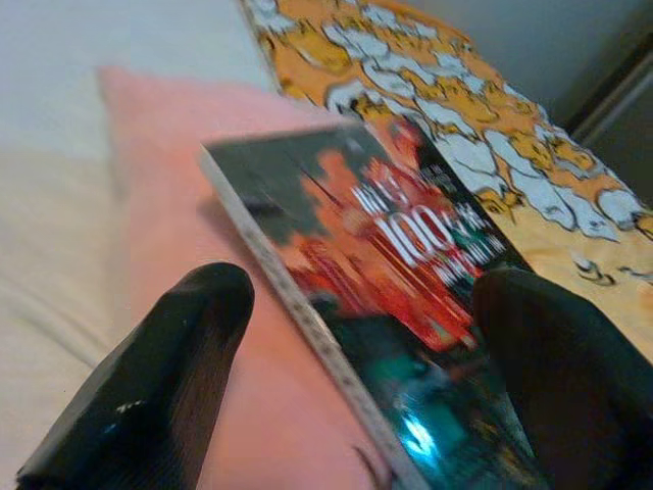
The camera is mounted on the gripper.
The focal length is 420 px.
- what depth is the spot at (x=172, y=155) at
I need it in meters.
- roughly 0.213 meters
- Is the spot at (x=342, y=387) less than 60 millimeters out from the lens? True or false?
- false
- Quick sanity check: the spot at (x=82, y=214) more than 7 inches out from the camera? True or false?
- true
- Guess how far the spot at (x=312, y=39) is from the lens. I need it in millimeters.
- roughly 714 millimeters
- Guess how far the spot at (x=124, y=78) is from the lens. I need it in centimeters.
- roughly 26.7 centimeters
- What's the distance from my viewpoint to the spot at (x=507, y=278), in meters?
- roughly 0.093 meters
